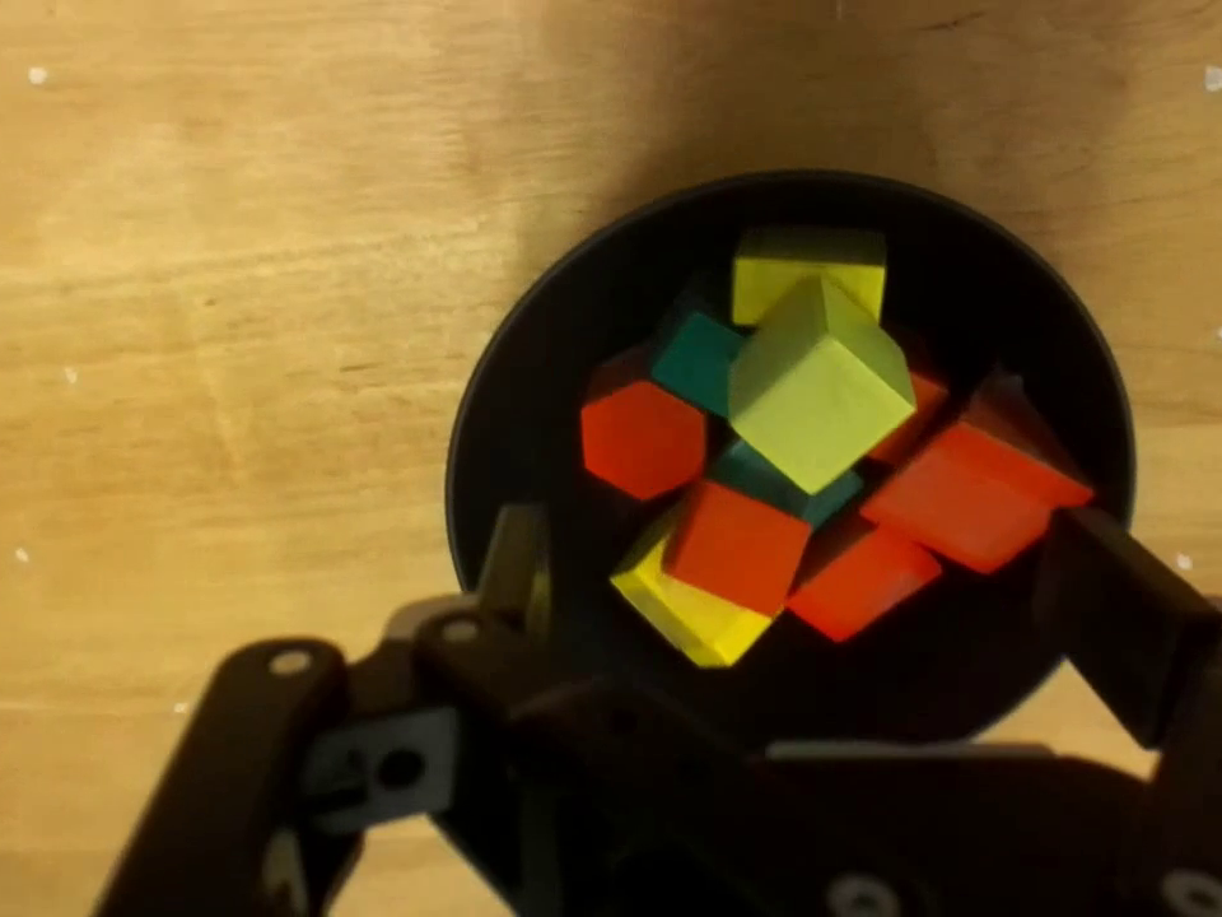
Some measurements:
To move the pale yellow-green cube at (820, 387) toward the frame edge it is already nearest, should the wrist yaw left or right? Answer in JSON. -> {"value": "left"}
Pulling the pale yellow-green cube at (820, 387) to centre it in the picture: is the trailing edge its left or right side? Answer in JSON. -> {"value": "right"}
